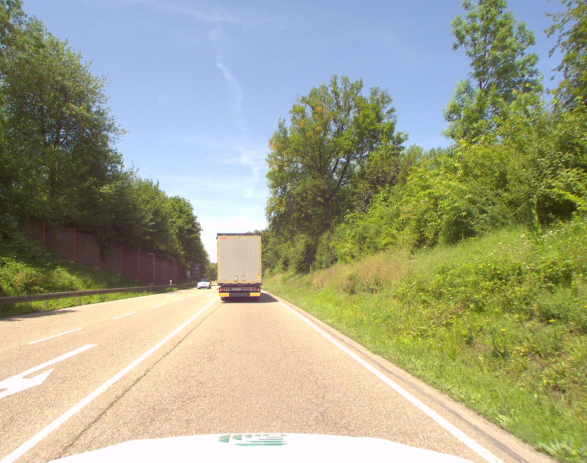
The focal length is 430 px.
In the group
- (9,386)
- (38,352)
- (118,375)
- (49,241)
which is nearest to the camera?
(9,386)

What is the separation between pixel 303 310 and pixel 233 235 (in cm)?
699

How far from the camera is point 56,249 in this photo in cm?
3087

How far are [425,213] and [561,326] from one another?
11.2 m

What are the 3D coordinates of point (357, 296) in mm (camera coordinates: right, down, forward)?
(2629, 2820, 18566)

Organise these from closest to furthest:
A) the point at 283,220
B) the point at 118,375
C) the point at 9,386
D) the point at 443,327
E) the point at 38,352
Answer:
1. the point at 9,386
2. the point at 118,375
3. the point at 38,352
4. the point at 443,327
5. the point at 283,220

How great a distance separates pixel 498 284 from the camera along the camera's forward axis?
30.1ft

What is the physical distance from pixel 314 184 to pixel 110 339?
1245 inches

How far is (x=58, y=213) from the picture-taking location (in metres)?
30.9

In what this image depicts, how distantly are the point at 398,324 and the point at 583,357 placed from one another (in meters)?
5.49

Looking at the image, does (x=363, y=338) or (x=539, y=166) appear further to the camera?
(x=539, y=166)

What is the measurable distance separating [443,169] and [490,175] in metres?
3.26

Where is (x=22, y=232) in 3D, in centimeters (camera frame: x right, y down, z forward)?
(-1956, 5, 2869)

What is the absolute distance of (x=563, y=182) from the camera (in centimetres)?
1072

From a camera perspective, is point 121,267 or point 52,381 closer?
point 52,381

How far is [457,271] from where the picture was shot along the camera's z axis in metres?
11.1

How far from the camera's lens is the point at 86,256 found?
3638cm

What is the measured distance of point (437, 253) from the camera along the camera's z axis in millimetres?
14111

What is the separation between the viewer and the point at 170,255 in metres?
65.1

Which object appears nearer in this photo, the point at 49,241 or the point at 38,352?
the point at 38,352

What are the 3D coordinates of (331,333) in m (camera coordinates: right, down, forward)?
(0.95, 2.67, 11.16)

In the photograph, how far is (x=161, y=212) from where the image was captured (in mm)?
57926

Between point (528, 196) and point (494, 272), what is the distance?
3160 millimetres
